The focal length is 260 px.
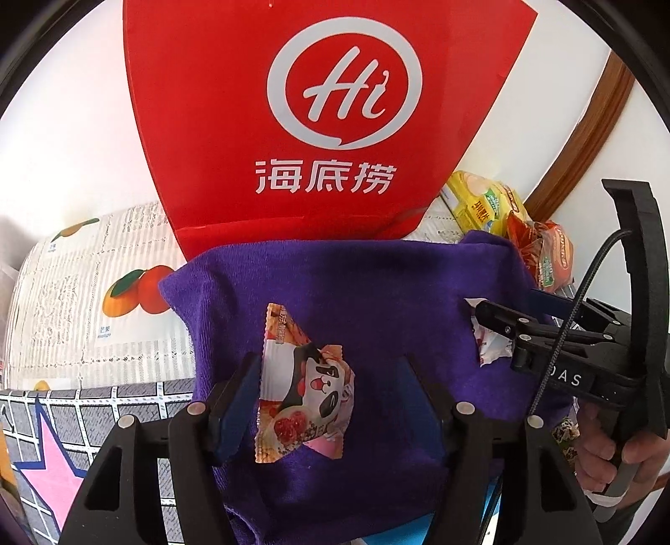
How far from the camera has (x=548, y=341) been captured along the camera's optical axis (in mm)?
99

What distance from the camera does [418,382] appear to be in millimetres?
87

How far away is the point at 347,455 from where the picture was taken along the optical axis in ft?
0.49

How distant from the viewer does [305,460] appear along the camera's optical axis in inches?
5.60

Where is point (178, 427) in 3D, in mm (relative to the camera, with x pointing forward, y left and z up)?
(61, 47, -42)

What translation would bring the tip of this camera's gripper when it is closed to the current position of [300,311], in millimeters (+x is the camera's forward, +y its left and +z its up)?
(63, 22, 19)

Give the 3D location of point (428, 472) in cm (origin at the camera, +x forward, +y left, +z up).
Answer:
(14.9, -7.4, -13.6)

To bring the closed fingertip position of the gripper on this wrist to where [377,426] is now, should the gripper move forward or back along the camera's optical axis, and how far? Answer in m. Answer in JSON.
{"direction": "forward", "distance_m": 0.033}

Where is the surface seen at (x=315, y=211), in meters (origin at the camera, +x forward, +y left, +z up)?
(0.183, 0.011, 0.058)

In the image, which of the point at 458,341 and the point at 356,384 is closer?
the point at 356,384

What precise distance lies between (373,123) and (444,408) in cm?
14.5

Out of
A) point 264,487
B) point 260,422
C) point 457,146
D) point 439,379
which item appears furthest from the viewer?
point 439,379

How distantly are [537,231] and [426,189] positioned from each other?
19.2cm

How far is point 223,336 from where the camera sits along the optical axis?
0.513ft

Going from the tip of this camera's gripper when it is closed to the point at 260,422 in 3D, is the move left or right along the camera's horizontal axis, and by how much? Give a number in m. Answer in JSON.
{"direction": "left", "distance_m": 0.031}

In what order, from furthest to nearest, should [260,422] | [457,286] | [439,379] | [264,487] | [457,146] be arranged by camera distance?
[457,286] > [439,379] > [457,146] > [264,487] > [260,422]

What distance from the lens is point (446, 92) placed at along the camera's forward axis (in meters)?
0.11

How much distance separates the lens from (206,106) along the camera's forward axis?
91mm

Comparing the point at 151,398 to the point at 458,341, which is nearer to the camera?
the point at 151,398

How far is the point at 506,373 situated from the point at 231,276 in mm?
265

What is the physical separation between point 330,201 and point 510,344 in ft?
0.71

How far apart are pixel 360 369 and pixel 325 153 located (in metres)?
0.15

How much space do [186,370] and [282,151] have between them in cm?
16.0

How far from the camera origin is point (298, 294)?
0.20 m

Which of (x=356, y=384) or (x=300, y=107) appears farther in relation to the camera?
(x=356, y=384)

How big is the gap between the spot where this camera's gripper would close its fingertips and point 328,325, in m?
0.06

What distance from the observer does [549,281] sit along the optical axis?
0.25 metres
